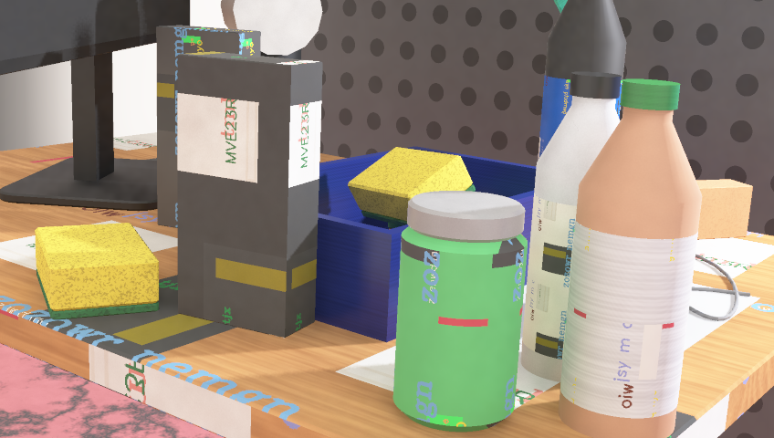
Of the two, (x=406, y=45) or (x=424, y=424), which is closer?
(x=424, y=424)

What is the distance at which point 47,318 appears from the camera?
2.336 ft

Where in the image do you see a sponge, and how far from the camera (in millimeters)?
(406, 181), 839 millimeters

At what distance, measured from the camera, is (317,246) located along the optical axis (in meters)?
0.722

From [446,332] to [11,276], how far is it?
1.343 ft

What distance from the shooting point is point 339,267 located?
0.713m

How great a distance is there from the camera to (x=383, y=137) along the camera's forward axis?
154.4 centimetres

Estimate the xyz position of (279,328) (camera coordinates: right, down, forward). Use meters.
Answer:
(-0.072, 0.074, 0.696)

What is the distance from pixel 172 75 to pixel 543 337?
0.463 meters

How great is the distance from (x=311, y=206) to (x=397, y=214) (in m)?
0.158

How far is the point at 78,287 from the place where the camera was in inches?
27.98

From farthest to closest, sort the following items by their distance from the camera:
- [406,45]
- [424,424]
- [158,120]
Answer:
[406,45]
[158,120]
[424,424]

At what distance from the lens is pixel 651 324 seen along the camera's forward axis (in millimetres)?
546

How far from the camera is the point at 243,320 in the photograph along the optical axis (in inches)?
27.90

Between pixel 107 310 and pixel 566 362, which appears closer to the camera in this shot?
pixel 566 362

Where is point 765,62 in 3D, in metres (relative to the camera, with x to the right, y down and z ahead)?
(0.436, -0.180, 1.193)

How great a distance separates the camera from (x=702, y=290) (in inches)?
33.30

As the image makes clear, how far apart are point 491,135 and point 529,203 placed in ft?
2.027
